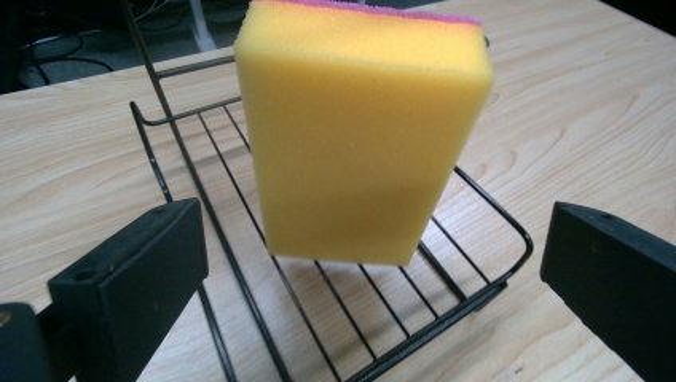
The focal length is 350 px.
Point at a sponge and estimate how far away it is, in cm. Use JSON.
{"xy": [362, 136], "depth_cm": 10.6}
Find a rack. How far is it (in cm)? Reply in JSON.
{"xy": [479, 293], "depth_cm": 15.6}
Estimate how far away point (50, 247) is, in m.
0.200
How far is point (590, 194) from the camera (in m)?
0.259
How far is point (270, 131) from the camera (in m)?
0.105
